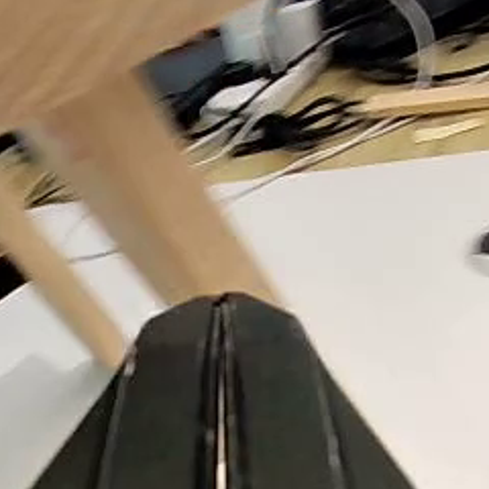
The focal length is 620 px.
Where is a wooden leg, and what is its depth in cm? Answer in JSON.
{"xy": [109, 143], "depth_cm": 13.7}
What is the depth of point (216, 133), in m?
0.673
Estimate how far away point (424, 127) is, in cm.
54.6
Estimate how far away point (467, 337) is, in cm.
31.7
